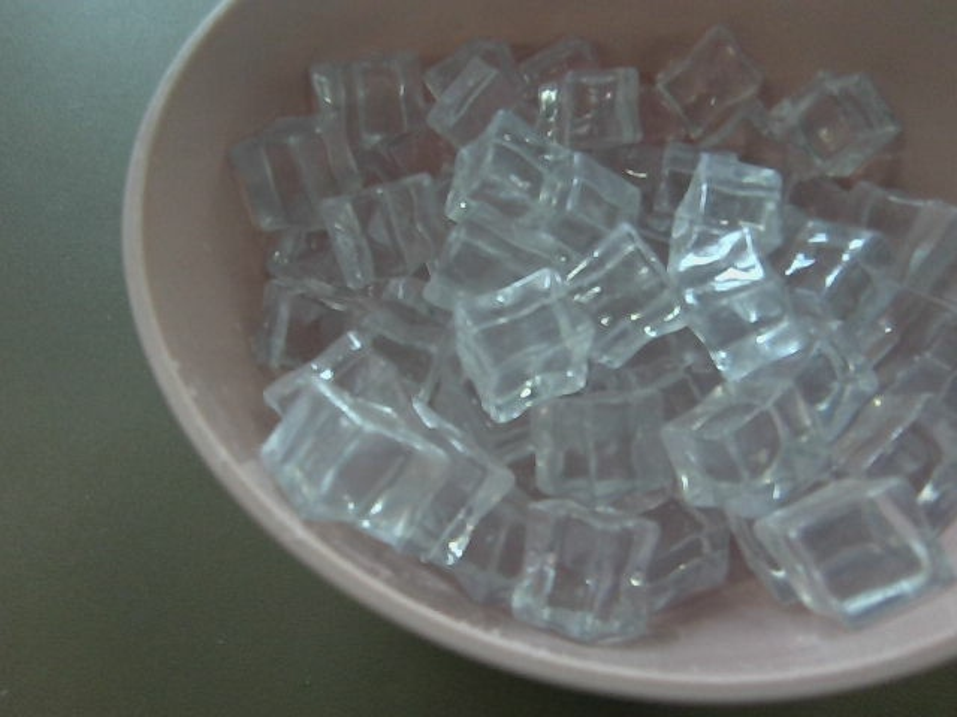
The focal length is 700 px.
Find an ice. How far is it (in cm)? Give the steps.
Position in the image: (859, 553)
Opposite edges: (791, 583), (923, 517)
Size in pixels = sqrt((923 - 791)^2 + (583 - 517)^2) = 148 px
Actual size ≈ 2.6 cm
Depth = focal length * actual size / size in pixels = 700 * 2.6 / 148 = 12.3 cm
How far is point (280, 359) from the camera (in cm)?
16.3
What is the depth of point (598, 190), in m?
0.19
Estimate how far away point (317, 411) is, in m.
0.13
